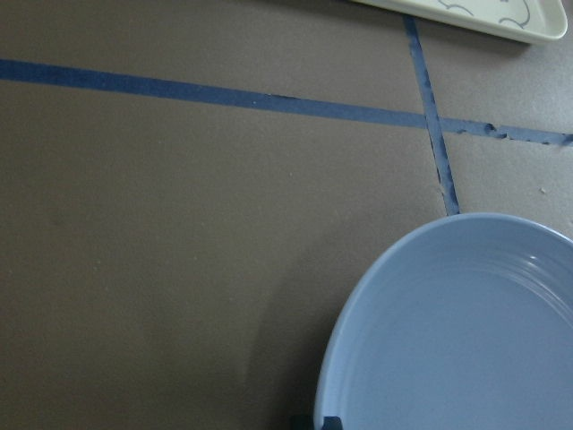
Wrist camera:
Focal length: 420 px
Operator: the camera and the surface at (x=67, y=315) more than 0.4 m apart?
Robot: No
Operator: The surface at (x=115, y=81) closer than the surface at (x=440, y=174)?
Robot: Yes
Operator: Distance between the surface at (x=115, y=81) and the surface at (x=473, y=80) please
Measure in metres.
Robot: ~0.23 m
